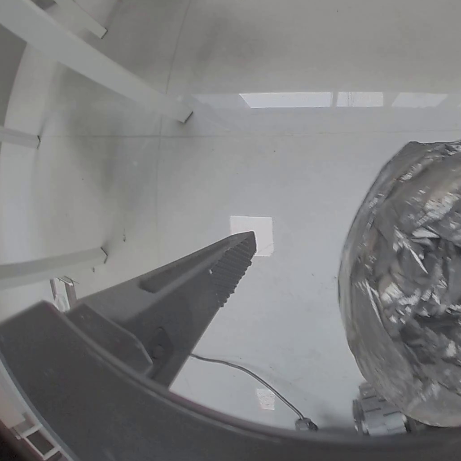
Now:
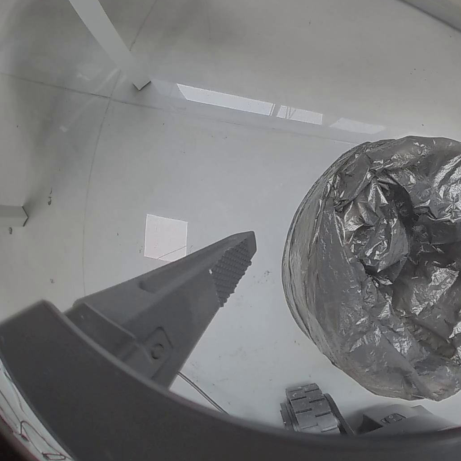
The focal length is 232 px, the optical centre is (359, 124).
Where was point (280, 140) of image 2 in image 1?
[330, 143]
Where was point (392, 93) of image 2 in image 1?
[443, 66]
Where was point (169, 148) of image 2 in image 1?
[223, 171]
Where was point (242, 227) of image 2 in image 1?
[305, 237]
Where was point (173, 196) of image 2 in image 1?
[236, 216]
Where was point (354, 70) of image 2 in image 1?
[397, 50]
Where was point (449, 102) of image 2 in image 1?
out of view
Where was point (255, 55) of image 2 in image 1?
[288, 60]
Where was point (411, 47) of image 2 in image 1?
[456, 9]
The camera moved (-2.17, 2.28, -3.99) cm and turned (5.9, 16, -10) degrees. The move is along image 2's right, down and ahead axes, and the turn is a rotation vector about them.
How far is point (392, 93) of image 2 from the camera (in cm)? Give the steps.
Match in image 1: (443, 66)
Lens distortion: too large to triangulate
Depth by eye ≈ 52.1 cm
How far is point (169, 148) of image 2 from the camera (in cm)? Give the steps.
Match in image 1: (223, 171)
Lens distortion: too large to triangulate
Depth by eye ≈ 29.6 cm
